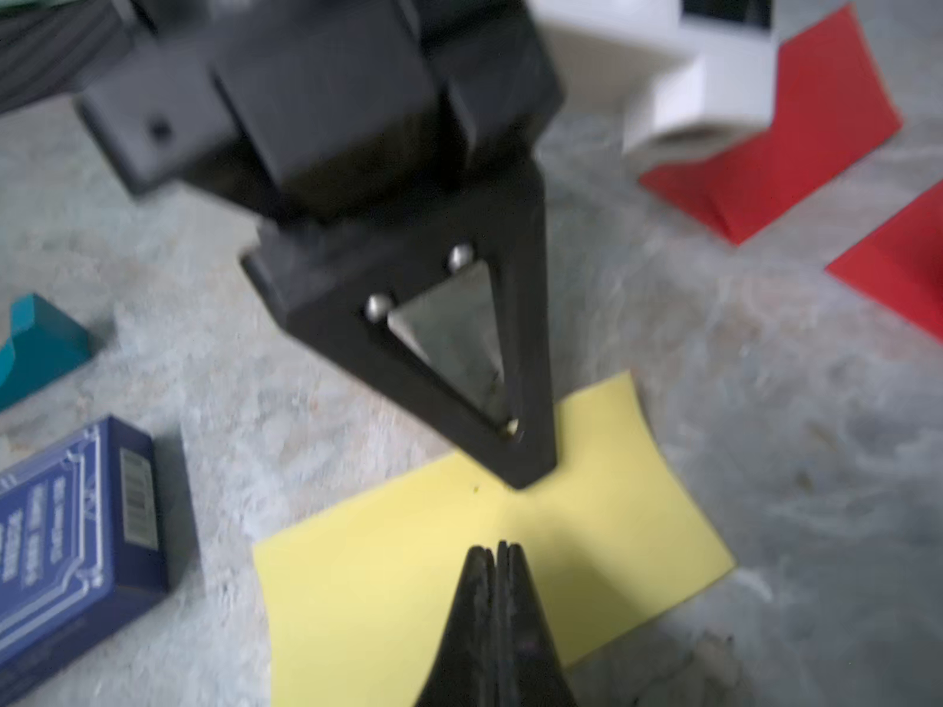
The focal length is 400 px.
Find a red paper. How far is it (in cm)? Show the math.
Position in the image: (834, 111)
Opposite edges: (676, 205), (874, 63)
Span in the image = √((874 − 676)² + (205 − 63)²) = 244 px
Real span ≈ 11.2 cm
Depth = focal length × real span / span in the image = 400 × 11.2 / 244 = 18.4 cm
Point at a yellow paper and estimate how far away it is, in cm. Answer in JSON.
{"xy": [358, 575], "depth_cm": 10.8}
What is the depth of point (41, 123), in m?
0.34
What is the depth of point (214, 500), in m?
0.13
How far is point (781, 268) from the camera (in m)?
0.15
